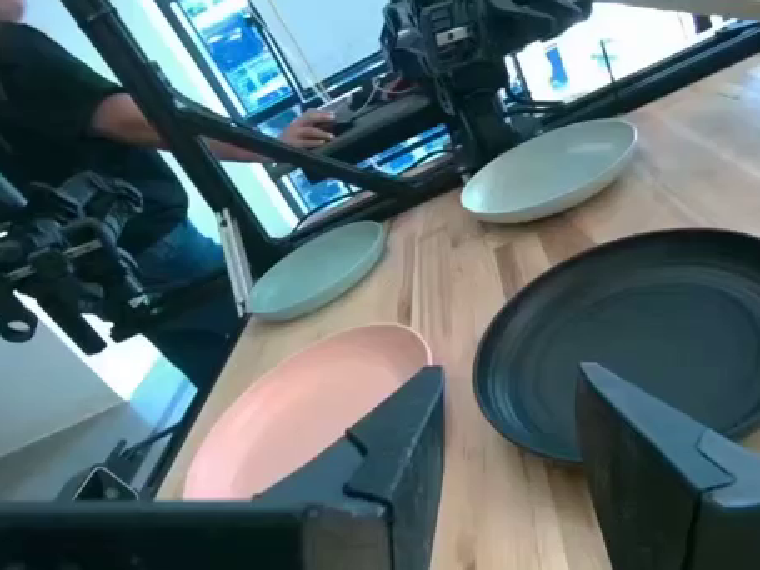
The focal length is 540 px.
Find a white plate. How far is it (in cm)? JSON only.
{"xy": [544, 177], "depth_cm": 61.8}
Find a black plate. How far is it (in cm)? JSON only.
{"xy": [689, 307], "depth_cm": 33.8}
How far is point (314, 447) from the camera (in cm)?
39.6
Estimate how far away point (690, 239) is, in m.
0.362
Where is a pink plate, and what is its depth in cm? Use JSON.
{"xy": [295, 410], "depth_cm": 44.9}
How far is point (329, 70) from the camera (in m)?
3.155
